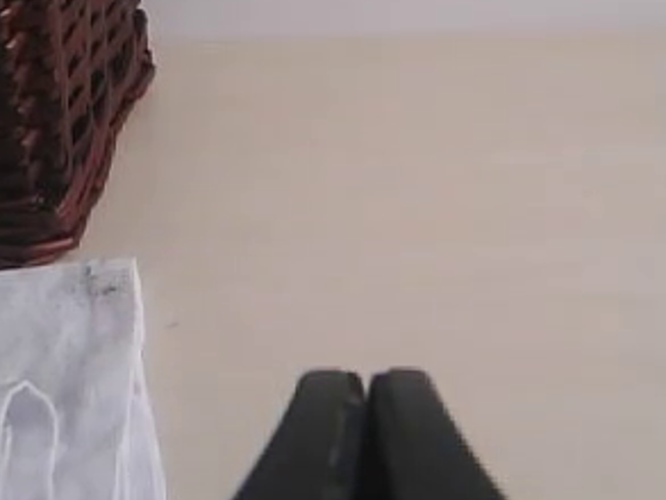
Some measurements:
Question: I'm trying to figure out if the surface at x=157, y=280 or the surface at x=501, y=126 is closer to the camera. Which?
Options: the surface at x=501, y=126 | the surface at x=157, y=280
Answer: the surface at x=157, y=280

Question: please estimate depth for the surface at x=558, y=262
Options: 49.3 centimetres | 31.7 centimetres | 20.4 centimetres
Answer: 49.3 centimetres

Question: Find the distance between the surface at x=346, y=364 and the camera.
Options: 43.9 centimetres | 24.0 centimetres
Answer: 43.9 centimetres

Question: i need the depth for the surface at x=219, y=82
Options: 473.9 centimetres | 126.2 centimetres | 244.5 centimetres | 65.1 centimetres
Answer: 65.1 centimetres

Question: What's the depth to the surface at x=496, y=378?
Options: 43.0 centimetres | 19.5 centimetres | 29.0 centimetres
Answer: 43.0 centimetres

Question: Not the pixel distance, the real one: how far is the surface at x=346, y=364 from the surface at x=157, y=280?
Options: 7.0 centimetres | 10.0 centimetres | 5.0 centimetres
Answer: 10.0 centimetres

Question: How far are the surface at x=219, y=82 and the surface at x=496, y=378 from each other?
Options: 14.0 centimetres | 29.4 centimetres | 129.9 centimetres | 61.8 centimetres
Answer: 29.4 centimetres

